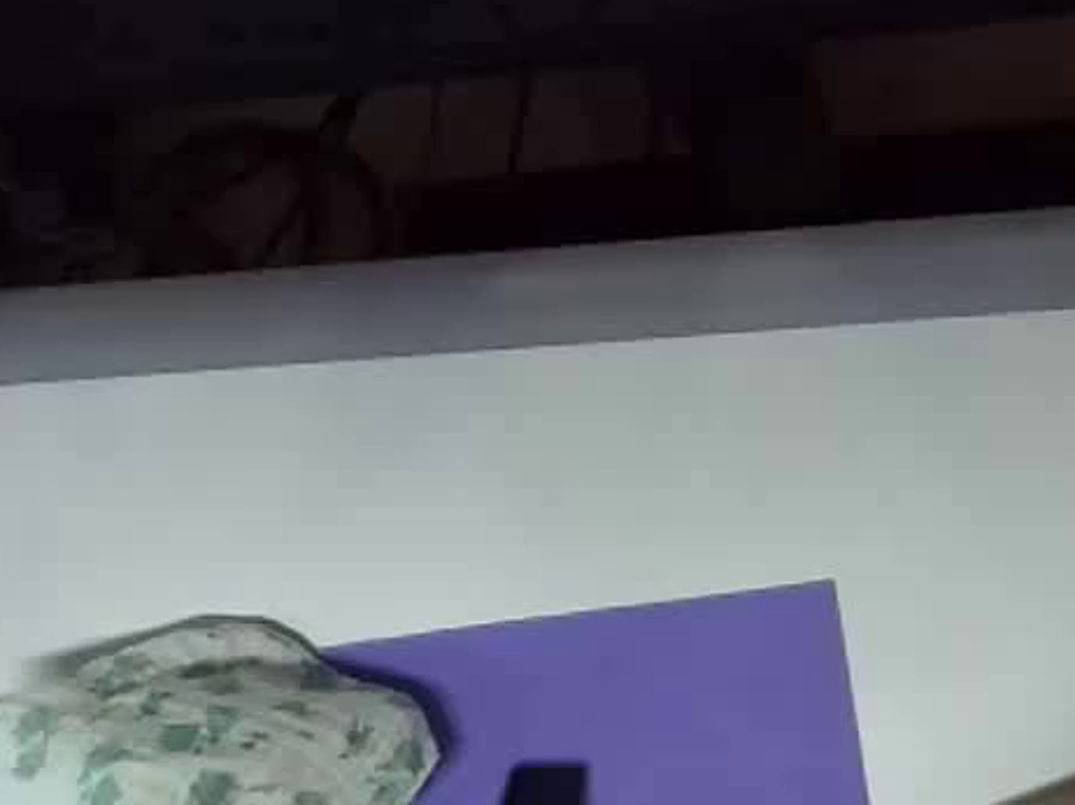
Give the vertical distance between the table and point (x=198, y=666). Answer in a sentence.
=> Its height is 2 cm.
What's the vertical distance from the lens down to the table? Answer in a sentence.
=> The camera is at 58 cm.
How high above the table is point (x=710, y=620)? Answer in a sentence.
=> Its height is 0 cm.
